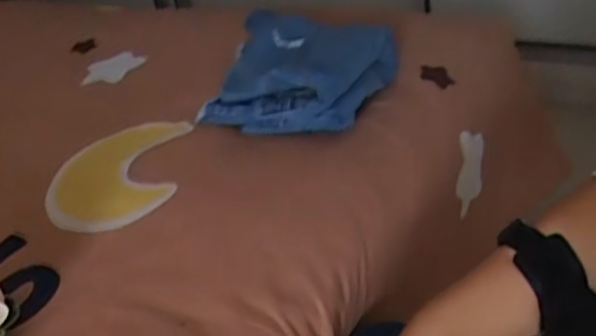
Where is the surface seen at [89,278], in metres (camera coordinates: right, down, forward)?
(-0.188, 0.100, 0.592)

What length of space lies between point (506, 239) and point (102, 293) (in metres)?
0.34

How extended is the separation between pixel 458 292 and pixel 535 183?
0.63 meters

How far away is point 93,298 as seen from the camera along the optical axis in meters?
0.57

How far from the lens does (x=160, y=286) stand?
0.58m

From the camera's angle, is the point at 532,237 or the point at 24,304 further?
the point at 24,304

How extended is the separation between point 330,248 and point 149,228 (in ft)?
0.59

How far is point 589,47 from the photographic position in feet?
4.84

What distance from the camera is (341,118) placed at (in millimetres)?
755

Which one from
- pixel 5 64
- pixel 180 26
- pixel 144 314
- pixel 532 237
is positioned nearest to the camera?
pixel 532 237

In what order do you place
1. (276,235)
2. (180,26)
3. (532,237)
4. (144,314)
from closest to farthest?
(532,237), (144,314), (276,235), (180,26)

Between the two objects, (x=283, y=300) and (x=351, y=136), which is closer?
(x=283, y=300)

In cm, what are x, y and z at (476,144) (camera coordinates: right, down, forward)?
(23.0, -3.0, 84.4)

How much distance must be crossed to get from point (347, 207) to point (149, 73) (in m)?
0.43

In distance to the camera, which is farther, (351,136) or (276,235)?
(351,136)

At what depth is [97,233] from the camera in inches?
25.51

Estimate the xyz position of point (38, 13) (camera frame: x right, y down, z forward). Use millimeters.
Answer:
(-460, -273, 1168)

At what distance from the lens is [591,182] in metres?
0.46

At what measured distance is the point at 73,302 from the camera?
1.883ft

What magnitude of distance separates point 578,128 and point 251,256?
1.08 m

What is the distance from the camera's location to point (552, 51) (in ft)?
4.74

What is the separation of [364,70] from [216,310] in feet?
1.20

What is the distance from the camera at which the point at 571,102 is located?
1423 mm
